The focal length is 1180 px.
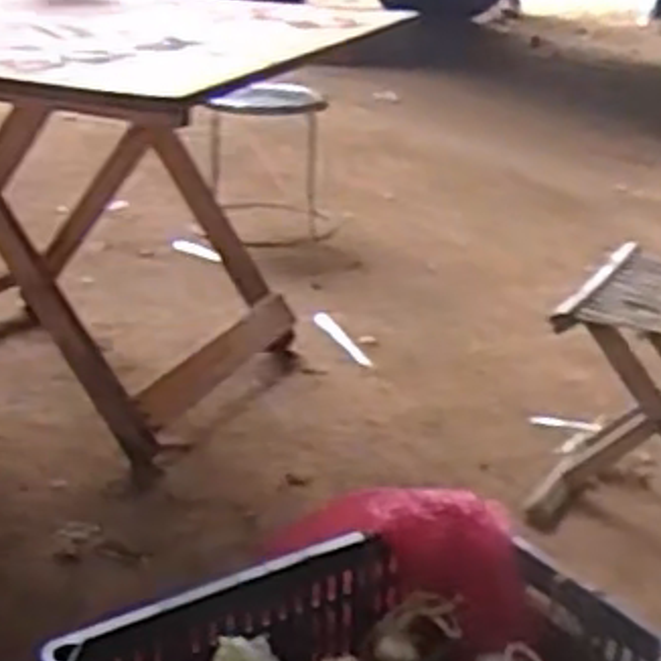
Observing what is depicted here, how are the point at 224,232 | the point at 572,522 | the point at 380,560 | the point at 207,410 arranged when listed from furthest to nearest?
the point at 224,232 > the point at 207,410 > the point at 572,522 > the point at 380,560

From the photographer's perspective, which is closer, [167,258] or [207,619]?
[207,619]

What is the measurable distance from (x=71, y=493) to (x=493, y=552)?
2.265ft

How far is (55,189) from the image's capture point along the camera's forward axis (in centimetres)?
288.9

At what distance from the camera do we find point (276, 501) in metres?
1.549

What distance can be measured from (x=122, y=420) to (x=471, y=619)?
0.717 meters

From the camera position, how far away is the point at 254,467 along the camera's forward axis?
1705 millimetres

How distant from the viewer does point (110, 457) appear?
1.657m

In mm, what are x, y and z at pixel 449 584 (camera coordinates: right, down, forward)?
(110, 236, 1084)

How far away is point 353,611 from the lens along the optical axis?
3.553 feet

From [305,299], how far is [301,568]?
4.382 feet

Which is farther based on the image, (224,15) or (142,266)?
(142,266)

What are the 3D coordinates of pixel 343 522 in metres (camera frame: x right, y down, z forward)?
(0.012, 0.177, 1.079)

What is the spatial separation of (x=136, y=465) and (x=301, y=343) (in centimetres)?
53.4

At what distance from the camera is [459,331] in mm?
2186

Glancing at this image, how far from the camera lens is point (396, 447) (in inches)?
68.64

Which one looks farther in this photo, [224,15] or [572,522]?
[224,15]

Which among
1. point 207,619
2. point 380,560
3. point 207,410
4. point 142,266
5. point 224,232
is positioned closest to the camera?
point 207,619

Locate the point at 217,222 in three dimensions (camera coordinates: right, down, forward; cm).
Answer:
(-19.2, -18.3, 200.7)

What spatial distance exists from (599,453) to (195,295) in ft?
2.995

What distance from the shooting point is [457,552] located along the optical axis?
3.562 feet

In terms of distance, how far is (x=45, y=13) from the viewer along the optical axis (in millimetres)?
1725

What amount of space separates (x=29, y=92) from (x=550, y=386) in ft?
3.483
